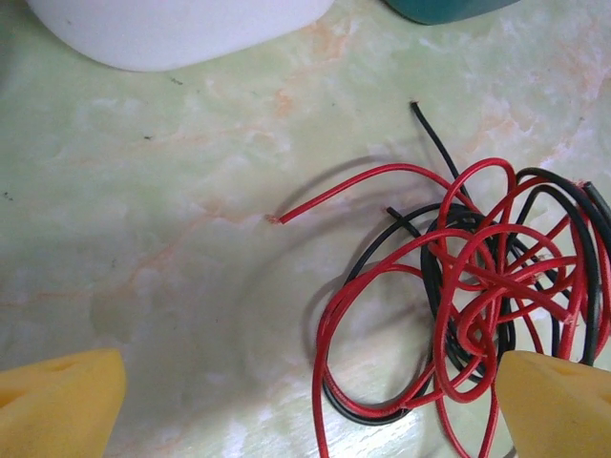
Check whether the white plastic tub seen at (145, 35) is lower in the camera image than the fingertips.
No.
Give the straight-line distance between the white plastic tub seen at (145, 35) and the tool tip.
116 mm.
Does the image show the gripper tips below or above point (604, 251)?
Below.
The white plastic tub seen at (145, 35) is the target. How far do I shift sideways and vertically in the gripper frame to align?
Left by 57 mm, up by 68 mm.
